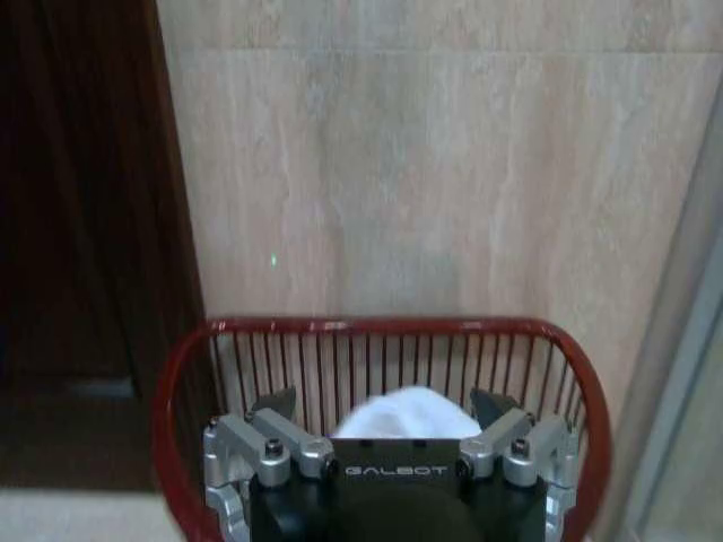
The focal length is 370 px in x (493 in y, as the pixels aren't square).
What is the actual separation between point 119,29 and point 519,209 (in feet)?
1.18

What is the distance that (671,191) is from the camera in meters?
0.33

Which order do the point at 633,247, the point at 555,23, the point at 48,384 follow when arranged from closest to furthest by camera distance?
the point at 555,23, the point at 633,247, the point at 48,384

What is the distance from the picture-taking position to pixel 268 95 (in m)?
0.32

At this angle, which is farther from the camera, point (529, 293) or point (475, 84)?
point (529, 293)

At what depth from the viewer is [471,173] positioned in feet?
1.10

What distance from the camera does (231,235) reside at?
1.203 feet

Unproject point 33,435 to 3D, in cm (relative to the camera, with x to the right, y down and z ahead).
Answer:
(-45.4, 16.8, 49.6)

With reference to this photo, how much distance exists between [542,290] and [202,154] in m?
0.35

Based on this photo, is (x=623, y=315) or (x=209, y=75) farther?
(x=623, y=315)

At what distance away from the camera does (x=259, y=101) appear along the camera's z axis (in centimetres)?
32.3

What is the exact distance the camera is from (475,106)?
1.037ft

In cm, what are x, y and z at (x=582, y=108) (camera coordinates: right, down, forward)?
(18.6, -10.5, 31.2)

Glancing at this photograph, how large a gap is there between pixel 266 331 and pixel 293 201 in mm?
107

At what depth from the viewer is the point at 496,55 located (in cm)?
30.3

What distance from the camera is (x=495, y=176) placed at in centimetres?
33.5

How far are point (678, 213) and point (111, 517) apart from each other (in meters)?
0.75

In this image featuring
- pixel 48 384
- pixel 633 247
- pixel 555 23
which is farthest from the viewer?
pixel 48 384

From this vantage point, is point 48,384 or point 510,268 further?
point 48,384

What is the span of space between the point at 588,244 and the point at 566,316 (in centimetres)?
6.0

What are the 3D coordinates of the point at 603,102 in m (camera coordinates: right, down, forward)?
(0.203, -0.108, 0.309)

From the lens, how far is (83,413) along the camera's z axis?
47.6cm
